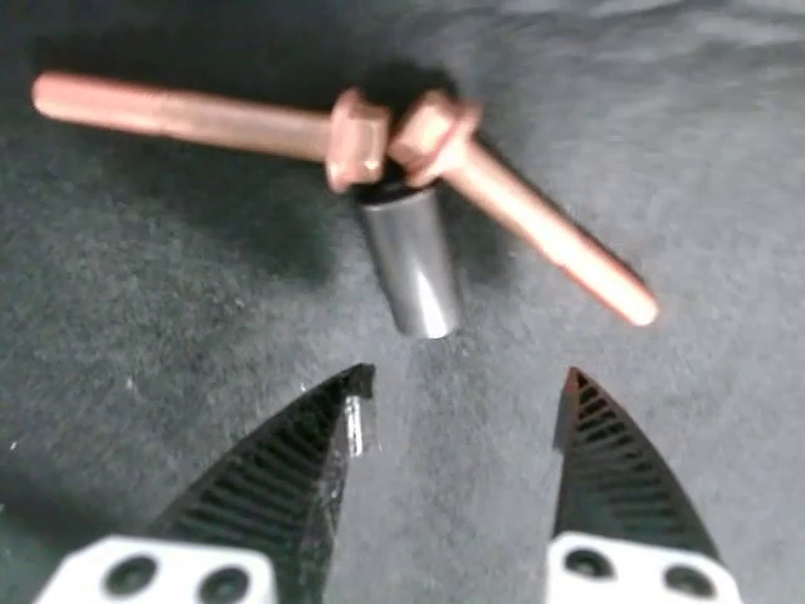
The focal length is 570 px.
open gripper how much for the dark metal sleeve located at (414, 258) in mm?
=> 18
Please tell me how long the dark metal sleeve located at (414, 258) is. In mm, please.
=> 39
